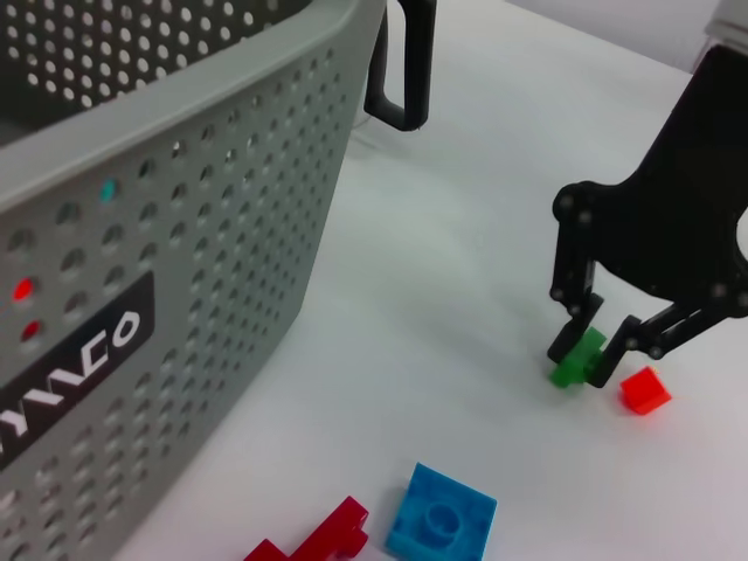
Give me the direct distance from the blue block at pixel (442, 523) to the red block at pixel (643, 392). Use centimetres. 12.8
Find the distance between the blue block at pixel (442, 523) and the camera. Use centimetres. 24.8
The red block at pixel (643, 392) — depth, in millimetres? 323
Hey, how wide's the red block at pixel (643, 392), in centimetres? 1.8
